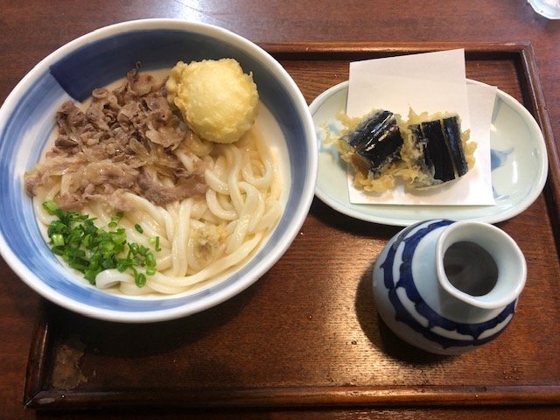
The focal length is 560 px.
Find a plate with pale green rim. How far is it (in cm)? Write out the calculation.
Position in the image: (506, 167)
Edge pixels: (318, 167), (548, 167)
Size in pixels = 548 - 318 = 230 px
True size ≈ 18.2 cm
Distance = focal length · true size / size in pixels = 560 · 18.2 / 230 = 44.3 cm
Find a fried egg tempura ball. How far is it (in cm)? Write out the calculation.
Position in the image: (214, 98)
Edge pixels: (171, 69), (252, 123)
Size in pixels = √((252 - 171)² + (123 - 69)²) = 97 px
True size ≈ 6.3 cm
Distance = focal length · true size / size in pixels = 560 · 6.3 / 97 = 36.4 cm
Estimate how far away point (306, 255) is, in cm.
40.6
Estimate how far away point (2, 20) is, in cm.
48.4
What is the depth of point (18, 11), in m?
0.49
